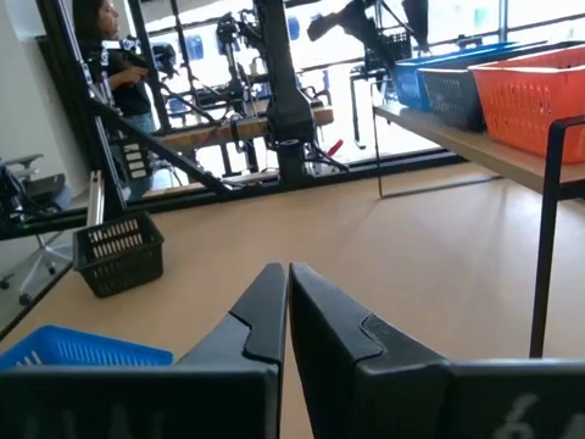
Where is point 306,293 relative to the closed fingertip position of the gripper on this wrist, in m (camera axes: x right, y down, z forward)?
(0.002, -0.003, -0.023)

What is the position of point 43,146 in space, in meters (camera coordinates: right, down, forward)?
(-2.105, -0.613, 3.159)

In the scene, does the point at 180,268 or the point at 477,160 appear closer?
the point at 477,160

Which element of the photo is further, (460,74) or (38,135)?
(38,135)

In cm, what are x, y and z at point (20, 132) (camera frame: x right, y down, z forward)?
(-225.1, -72.1, 306.9)

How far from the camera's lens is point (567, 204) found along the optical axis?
557mm

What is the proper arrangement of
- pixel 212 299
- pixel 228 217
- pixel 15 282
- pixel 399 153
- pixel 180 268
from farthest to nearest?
pixel 15 282
pixel 399 153
pixel 228 217
pixel 180 268
pixel 212 299

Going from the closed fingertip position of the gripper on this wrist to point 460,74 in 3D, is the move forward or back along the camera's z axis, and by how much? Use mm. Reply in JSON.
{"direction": "forward", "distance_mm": 241}

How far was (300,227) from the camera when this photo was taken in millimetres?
611

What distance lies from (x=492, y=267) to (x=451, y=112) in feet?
0.56

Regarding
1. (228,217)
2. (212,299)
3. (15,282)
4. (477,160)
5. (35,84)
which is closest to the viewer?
(477,160)

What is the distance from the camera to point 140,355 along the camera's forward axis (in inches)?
11.84

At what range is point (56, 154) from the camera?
10.539 ft

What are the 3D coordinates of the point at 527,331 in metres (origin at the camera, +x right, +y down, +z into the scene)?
(0.191, 0.091, 0.340)

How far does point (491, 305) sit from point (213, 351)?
377 mm

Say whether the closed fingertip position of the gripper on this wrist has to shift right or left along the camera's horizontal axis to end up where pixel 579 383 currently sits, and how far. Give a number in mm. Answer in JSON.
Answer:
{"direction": "right", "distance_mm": 25}

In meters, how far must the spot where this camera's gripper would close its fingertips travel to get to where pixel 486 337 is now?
0.29

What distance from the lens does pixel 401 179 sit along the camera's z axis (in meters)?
0.75

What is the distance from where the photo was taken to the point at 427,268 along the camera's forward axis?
1.488 ft

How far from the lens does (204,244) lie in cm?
60.5

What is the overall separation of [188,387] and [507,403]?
0.094 feet

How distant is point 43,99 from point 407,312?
3625 mm

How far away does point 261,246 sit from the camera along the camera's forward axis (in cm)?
57.0

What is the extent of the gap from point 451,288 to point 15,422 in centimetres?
42.4

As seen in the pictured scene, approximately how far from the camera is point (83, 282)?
0.54 metres

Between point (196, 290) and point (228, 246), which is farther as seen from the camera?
point (228, 246)

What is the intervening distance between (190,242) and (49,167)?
10.703ft
